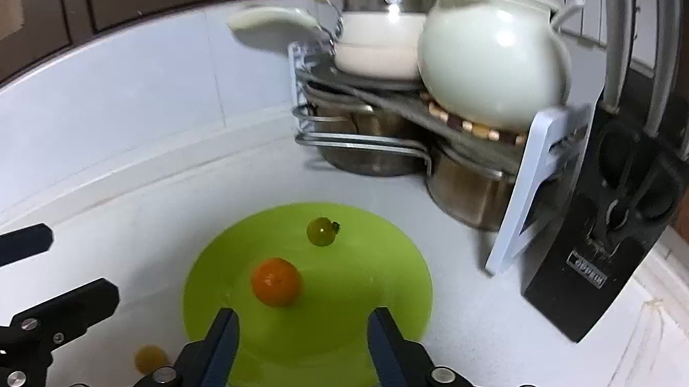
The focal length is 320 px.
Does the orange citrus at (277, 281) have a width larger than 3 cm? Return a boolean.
true
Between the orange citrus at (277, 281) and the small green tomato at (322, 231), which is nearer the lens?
orange citrus
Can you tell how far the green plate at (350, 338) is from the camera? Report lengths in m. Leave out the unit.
0.239
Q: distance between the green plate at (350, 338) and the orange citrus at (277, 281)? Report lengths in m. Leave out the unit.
0.075
